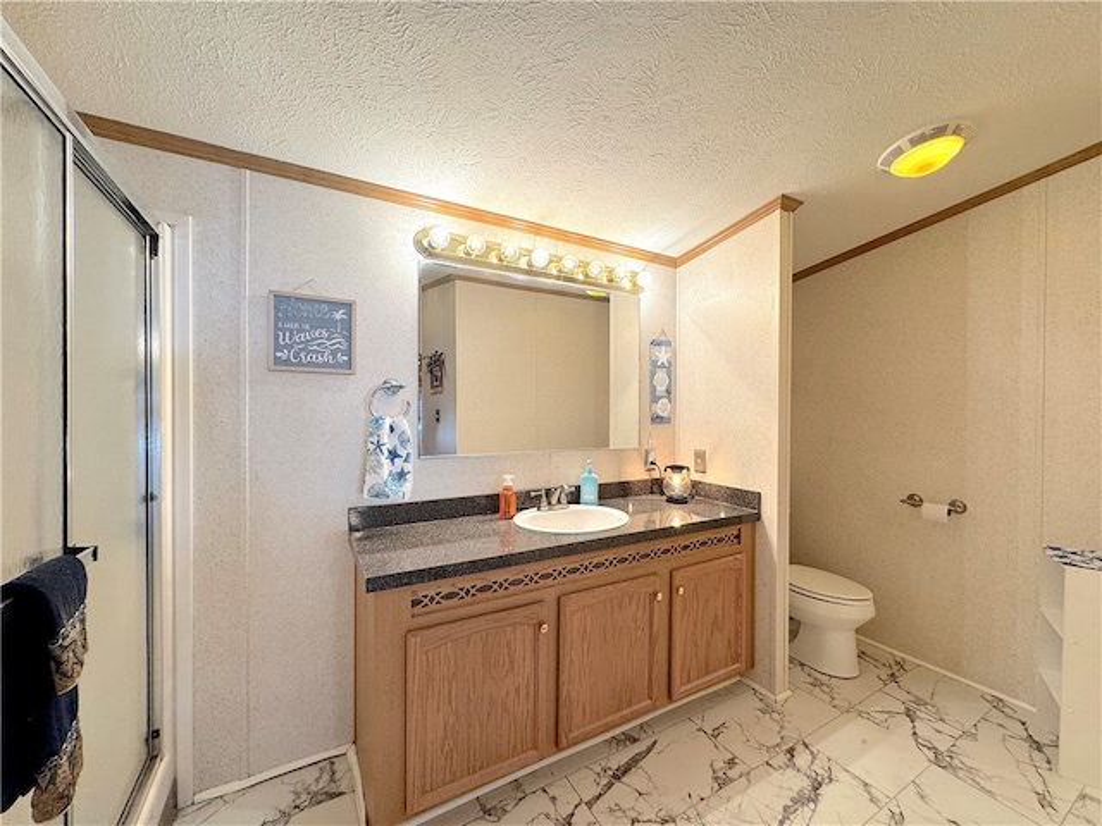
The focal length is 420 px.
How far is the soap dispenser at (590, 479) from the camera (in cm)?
199.1
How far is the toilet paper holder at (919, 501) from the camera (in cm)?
206.4
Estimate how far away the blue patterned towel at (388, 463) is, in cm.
158.1
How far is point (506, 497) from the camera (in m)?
1.78
